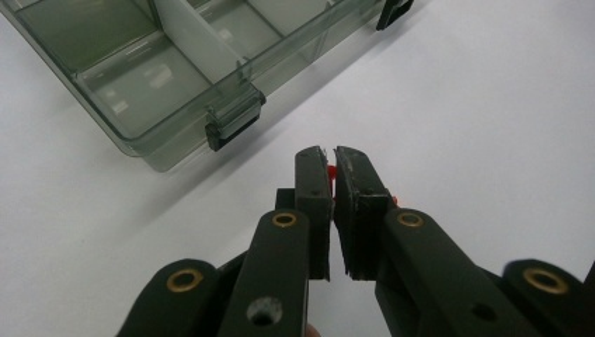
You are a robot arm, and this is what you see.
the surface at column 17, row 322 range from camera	11.3 cm
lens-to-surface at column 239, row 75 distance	11.1 cm
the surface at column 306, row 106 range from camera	16.0 cm
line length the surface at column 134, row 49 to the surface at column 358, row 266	14.6 cm
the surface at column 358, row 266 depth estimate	8.3 cm
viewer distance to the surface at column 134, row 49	15.0 cm
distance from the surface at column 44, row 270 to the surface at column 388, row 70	18.9 cm
